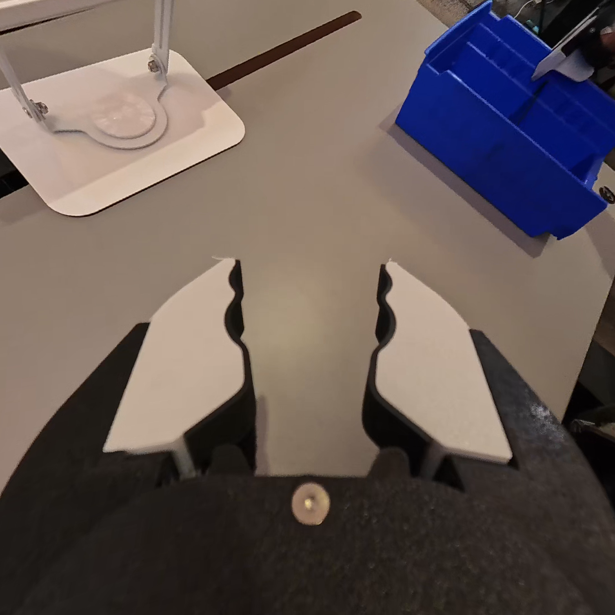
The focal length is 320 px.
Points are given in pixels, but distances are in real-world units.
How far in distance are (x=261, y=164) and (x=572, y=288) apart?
1.508 ft

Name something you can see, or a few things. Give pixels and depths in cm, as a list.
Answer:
- white stand [108,126]: 32.5 cm
- blue plastic bin [500,138]: 36.8 cm
- grey table [304,195]: 37.4 cm

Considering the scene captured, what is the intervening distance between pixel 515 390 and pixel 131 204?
0.357 metres

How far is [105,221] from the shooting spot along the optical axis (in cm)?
30.9

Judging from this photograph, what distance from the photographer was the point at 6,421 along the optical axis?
0.821 ft

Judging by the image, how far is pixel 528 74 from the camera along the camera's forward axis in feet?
1.474

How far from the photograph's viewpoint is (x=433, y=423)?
6.7 cm

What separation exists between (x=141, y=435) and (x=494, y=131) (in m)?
0.466

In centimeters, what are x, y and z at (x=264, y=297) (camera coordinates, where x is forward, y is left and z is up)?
(32.7, 4.4, 1.2)

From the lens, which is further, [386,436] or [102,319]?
[102,319]

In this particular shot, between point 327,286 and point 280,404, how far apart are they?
0.132m

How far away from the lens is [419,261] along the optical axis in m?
0.388

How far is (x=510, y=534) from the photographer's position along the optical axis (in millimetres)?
49

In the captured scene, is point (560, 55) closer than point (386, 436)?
No

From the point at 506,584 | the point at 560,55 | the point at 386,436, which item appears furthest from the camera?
the point at 560,55

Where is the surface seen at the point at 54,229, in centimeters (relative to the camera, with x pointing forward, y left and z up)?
(29.6, 23.6, 7.4)

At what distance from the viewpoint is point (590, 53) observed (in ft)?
1.261

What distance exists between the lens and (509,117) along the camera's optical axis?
49.5cm
